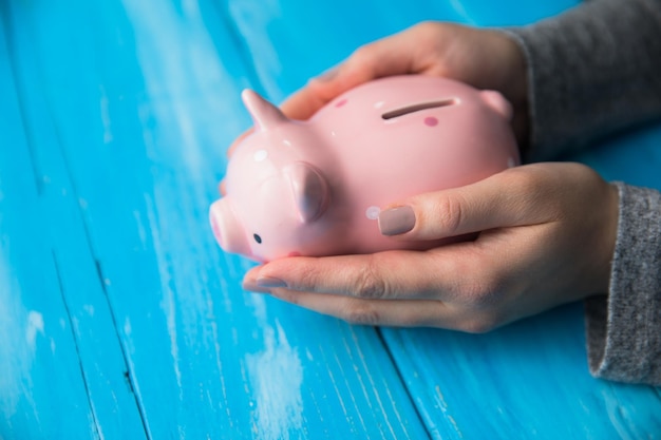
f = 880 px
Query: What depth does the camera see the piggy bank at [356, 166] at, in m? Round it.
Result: 0.38
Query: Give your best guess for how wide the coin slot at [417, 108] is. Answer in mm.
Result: 3
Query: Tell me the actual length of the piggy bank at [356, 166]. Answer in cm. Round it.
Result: 14
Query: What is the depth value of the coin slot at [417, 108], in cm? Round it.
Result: 39
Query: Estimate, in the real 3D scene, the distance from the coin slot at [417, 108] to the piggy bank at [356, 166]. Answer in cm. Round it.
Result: 4
